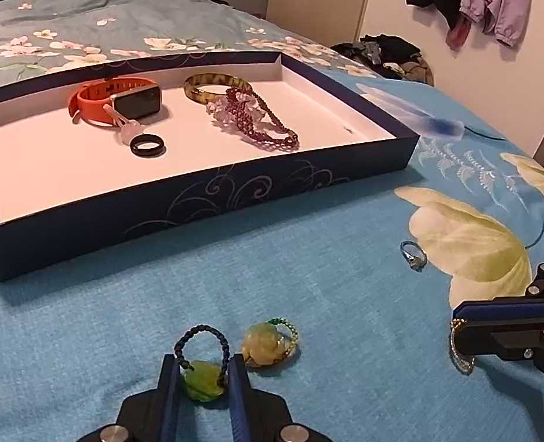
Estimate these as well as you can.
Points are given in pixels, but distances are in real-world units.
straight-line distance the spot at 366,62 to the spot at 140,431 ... 1.81 m.
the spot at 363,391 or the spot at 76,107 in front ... The spot at 363,391.
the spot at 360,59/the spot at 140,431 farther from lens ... The spot at 360,59.
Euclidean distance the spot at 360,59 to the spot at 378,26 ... 0.37 m.
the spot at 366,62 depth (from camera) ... 1.60 m.
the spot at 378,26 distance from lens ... 1.76 m.
